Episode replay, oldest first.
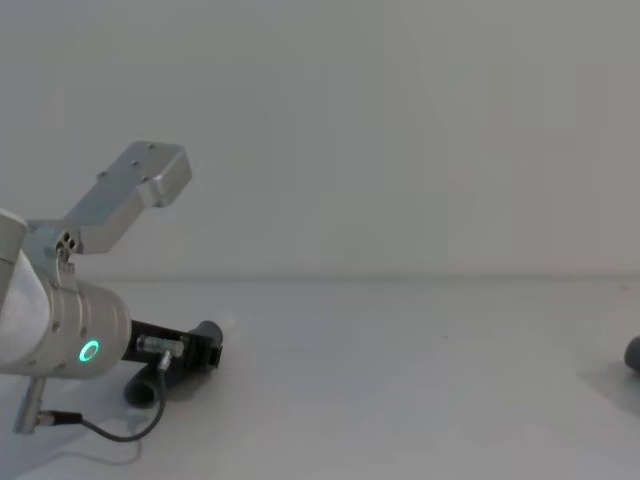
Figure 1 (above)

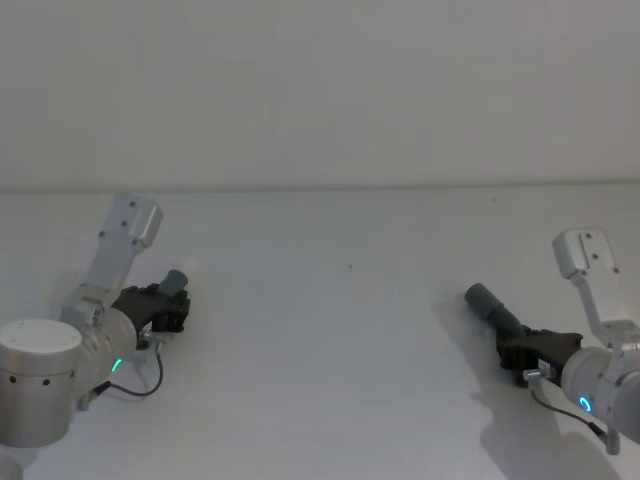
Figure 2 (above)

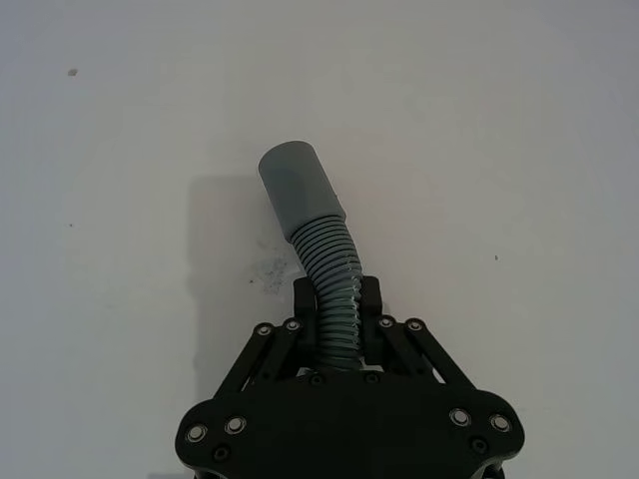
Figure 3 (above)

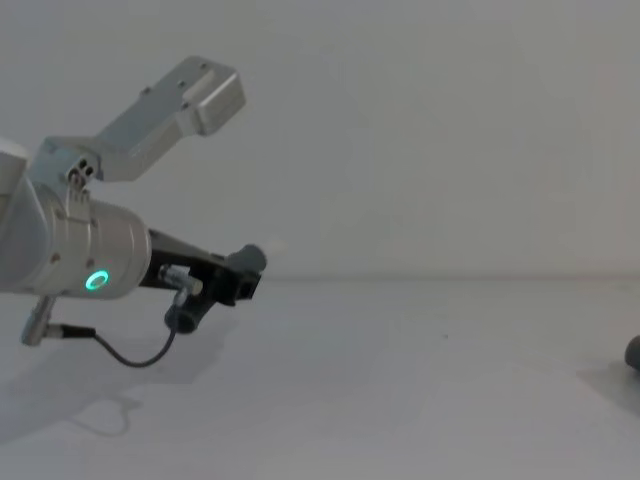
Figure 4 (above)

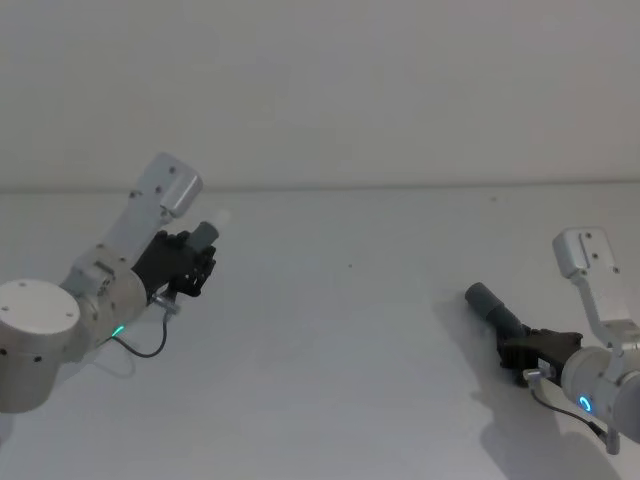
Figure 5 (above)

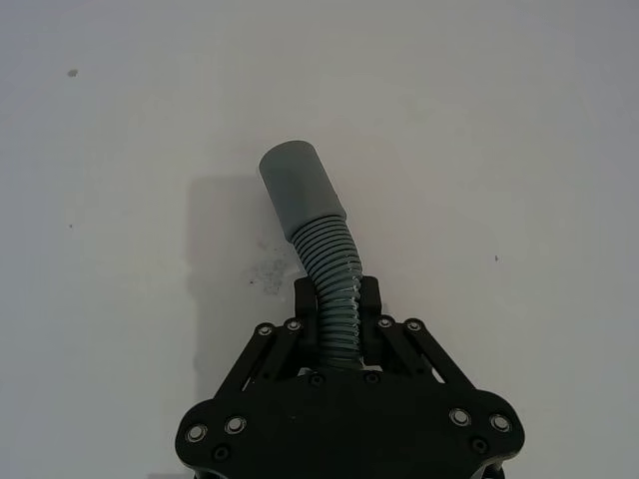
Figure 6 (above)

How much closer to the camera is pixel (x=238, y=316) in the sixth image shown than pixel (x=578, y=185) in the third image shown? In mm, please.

28 millimeters

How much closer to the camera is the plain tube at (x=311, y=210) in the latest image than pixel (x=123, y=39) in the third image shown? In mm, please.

58 millimeters

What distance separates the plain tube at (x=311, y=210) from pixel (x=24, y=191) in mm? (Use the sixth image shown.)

About 140 millimeters

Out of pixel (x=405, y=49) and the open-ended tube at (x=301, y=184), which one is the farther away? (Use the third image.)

Pixel (x=405, y=49)

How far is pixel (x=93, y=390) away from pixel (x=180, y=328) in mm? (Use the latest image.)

About 41 millimeters

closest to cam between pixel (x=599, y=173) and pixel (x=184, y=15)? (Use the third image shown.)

Pixel (x=599, y=173)

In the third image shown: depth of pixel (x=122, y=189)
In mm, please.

About 188 millimeters

